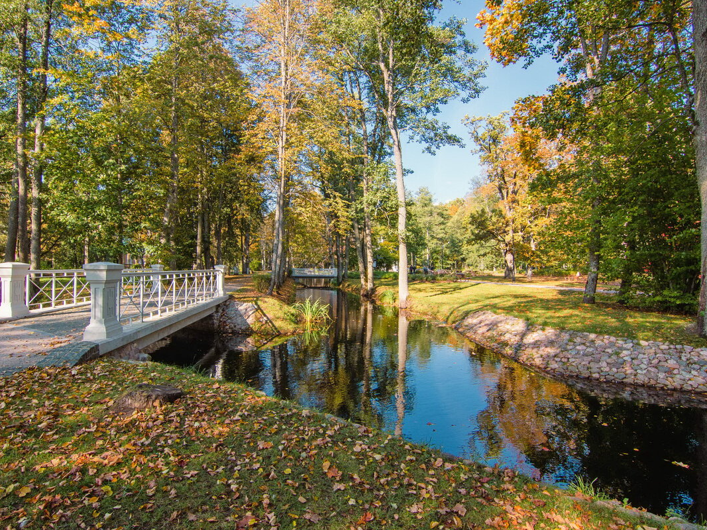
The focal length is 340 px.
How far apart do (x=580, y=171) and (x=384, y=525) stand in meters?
14.8

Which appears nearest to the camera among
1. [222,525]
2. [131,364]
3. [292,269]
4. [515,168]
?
[222,525]

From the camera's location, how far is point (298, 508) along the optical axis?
10.2 feet

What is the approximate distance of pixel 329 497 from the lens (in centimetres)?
333

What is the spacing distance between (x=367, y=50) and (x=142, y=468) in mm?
23656

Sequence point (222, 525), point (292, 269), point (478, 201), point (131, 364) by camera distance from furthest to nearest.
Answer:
point (478, 201) → point (292, 269) → point (131, 364) → point (222, 525)

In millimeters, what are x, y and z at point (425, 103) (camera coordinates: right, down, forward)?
(3875, -8751, 18870)

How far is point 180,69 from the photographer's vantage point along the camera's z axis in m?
16.4

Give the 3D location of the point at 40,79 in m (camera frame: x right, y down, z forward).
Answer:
(-12.51, -7.41, 13.26)

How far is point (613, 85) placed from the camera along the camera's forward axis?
45.7 ft

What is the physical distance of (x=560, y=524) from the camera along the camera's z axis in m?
3.18

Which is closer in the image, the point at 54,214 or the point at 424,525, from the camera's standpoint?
the point at 424,525

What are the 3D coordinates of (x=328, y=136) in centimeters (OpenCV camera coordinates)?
(-128, -653, 1743)

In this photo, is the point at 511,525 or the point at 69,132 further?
the point at 69,132

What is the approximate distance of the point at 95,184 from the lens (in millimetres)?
12260

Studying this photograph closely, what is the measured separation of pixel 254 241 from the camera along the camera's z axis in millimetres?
48047

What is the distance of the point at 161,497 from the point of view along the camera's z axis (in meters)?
3.04

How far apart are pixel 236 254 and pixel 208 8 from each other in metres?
22.6

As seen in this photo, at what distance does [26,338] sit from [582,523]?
32.2 feet

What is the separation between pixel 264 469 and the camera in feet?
12.0

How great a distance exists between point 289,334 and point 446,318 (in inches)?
303

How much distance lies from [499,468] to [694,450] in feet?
13.0
